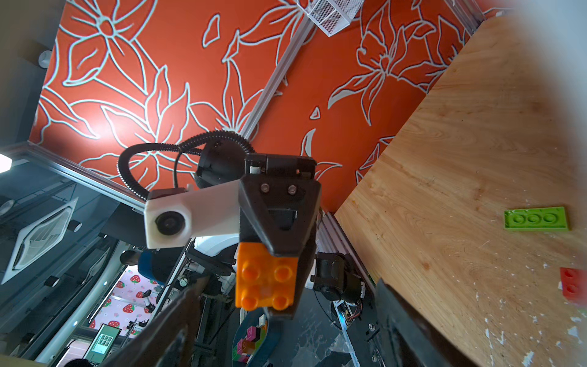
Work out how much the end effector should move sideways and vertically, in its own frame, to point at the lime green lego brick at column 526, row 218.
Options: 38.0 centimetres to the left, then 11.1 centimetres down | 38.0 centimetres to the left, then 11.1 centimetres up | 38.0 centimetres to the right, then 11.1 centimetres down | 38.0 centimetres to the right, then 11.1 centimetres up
38.0 centimetres to the right, then 11.1 centimetres down
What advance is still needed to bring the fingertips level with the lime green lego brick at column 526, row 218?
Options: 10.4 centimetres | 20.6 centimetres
20.6 centimetres
